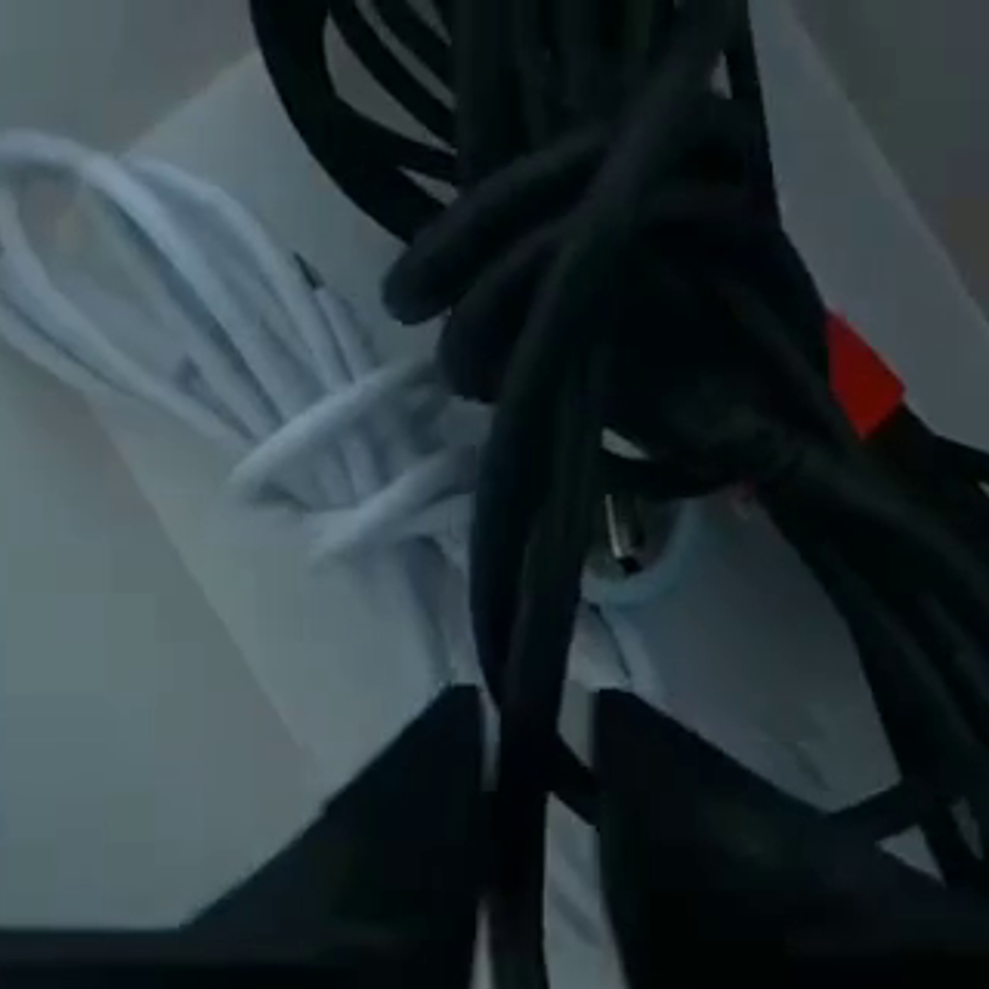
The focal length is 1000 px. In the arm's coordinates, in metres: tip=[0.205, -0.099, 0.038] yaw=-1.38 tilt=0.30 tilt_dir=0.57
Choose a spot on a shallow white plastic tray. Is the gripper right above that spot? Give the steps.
Shallow white plastic tray: at (57, 647)
Going straight down, the gripper lands at: (561, 661)
Offset right in the image ≈ -0.069 m
Offset up in the image ≈ 0.006 m
Image right, in the arm's axes = (cos(yaw), sin(yaw)) = (cos(-1.38), sin(-1.38)) = (0.190, -0.982)
Image up, in the arm's axes = (-sin(yaw), cos(yaw)) = (0.982, 0.190)
Move = offset right × image right + offset up × image up = -0.069 × (0.190, -0.982) + 0.006 × (0.982, 0.190) = (-0.007, 0.069) m
Goal = tip + move = (0.205, -0.099) + (-0.007, 0.069) = (0.198, -0.030) m
Length of the move = √((-0.007)² + 0.069²) = 0.069 m
Lined up (within 0.02 m)? 0.069 ≥ 0.02, so no
